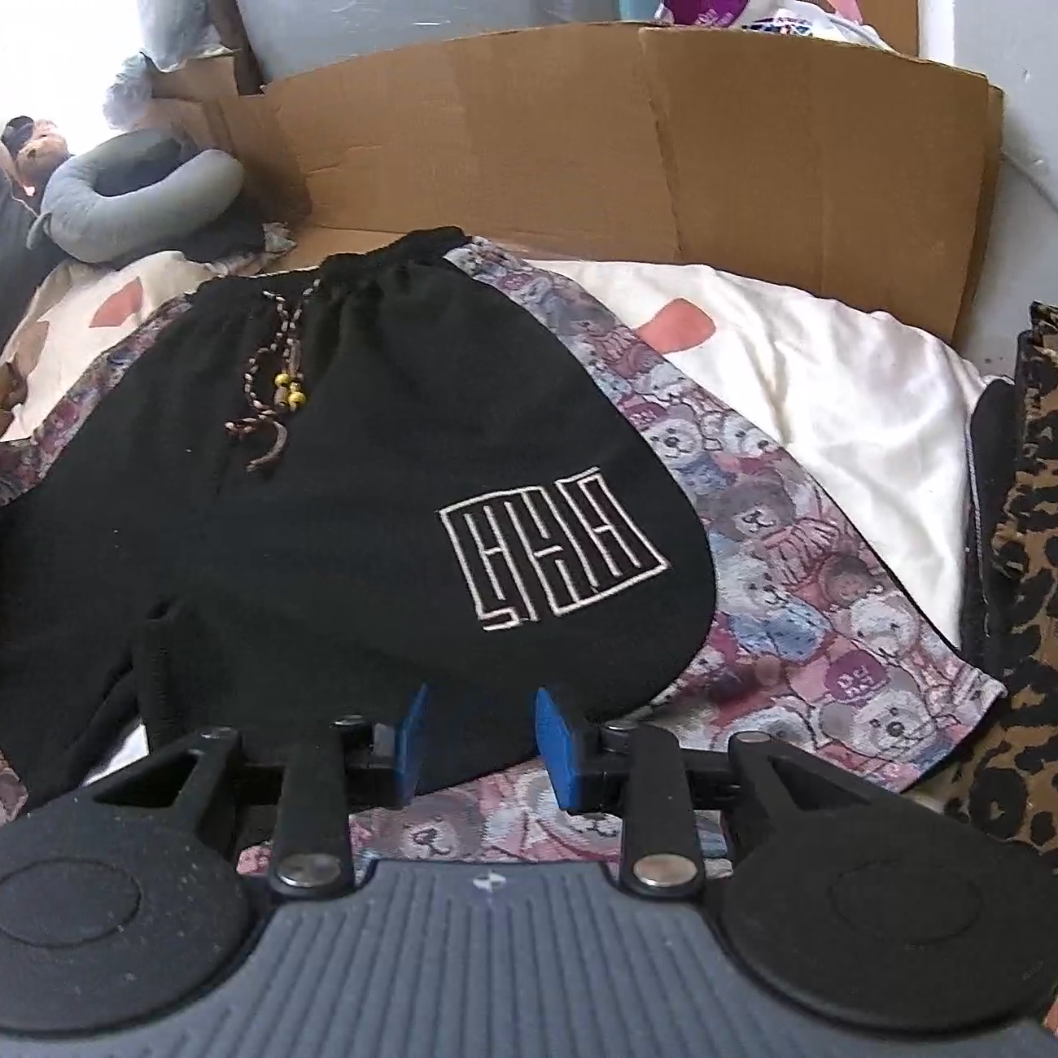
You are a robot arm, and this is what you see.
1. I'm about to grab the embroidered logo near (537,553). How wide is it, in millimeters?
80
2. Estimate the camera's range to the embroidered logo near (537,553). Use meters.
0.264
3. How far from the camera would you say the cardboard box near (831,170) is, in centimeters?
28.2
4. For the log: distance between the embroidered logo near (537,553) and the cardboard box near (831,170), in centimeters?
31.4
